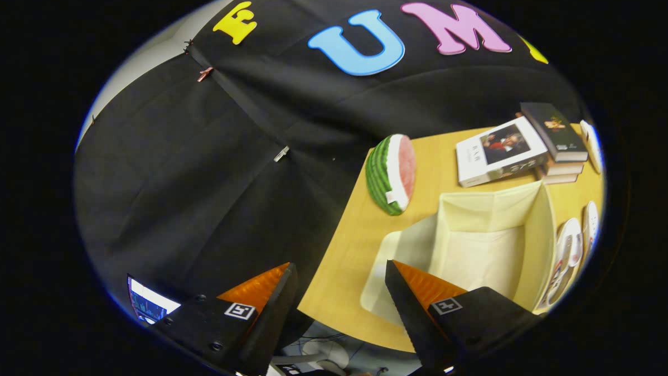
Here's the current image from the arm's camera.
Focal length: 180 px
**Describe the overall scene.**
A fisheye view shows a light wood table holding a watermelon-slice-shaped item, a cream storage box, some books and a few white items at the right edge. Black fabric hangs behind it, with large colourful letters attached near the top. Two gripper fingers with orange parts reach in from the bottom.

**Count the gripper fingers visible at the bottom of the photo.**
There are two gripper fingers.

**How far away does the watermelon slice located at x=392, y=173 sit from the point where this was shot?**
47 centimeters

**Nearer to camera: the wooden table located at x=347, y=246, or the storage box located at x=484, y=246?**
the storage box

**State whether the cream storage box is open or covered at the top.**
The cream storage box is open at the top.

